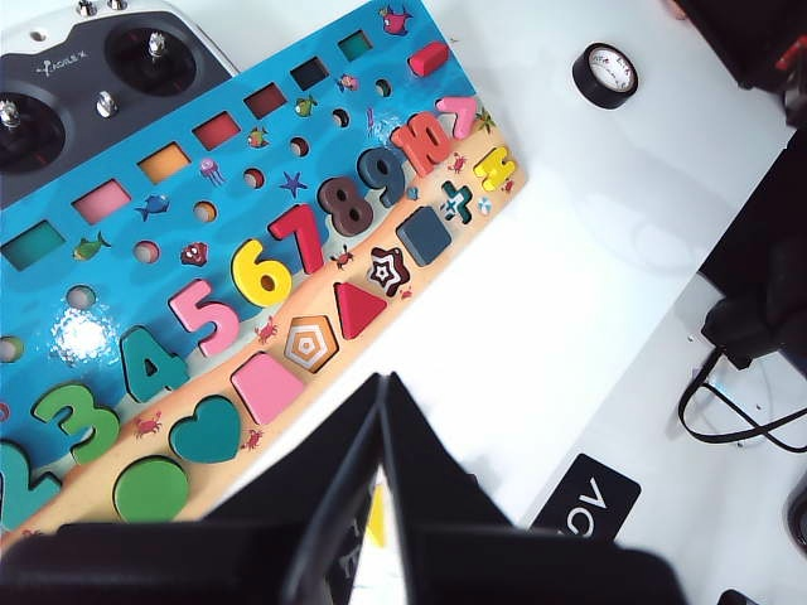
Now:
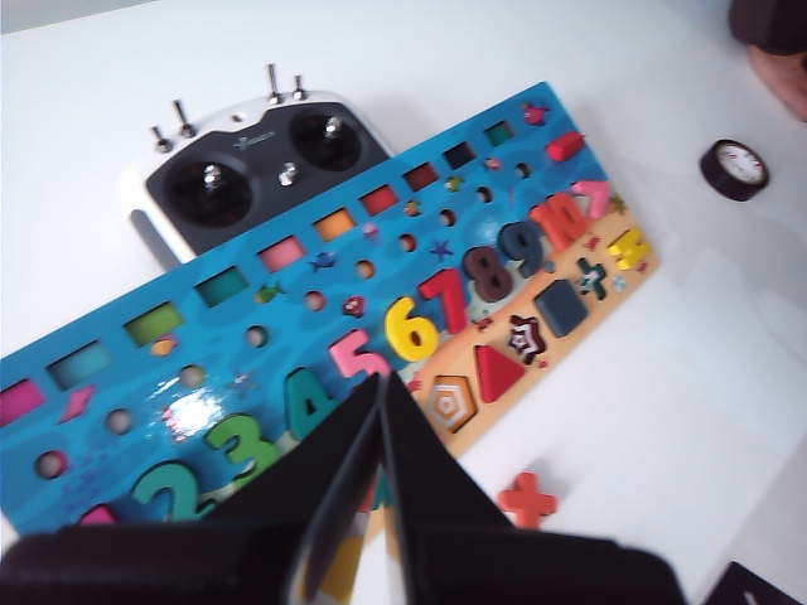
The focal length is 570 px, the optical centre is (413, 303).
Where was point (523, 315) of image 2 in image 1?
[386, 247]
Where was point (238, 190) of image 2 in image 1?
[48, 126]
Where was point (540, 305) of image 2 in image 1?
[403, 235]
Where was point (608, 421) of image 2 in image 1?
[470, 344]
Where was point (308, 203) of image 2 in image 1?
[131, 139]
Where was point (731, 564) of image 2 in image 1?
[580, 455]
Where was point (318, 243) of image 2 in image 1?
[146, 186]
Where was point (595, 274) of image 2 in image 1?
[461, 197]
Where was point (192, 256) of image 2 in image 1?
out of view
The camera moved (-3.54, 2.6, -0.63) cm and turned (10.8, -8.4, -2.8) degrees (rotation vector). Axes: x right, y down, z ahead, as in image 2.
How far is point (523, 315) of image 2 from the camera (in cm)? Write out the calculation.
Same point in image 1: (386, 247)
Lens distortion: small
Corrected for the turn = (386, 247) rotated by (-10.8, 8.4, 2.8) degrees = (470, 356)
Disparity in x = 470 - 523 = -53 px
Pixels from centre = 470 - 413 = 57 px
Depth = (focal length × move right - pixels from centre × move ahead) / disparity = (570 × (-3.54) - 57 × (-0.63)) / (-53) = (-2017.8 - (-35.91)) / (-53) = -1981.89 / (-53) = 37.4 cm
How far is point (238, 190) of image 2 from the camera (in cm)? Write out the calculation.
Same point in image 1: (48, 126)
Lens distortion: small
Corrected for the turn = (48, 126) rotated by (-10.8, 8.4, 2.8) degrees = (173, 234)
Disparity in x = 173 - 238 = -65 px
Pixels from centre = 173 - 413 = -240 px
Depth = (focal length × move right - pixels from centre × move ahead) / disparity = (570 × (-3.54) - (-240) × (-0.63)) / (-65) = (-2017.8 - 151.2) / (-65) = -2169 / (-65) = 33.4 cm
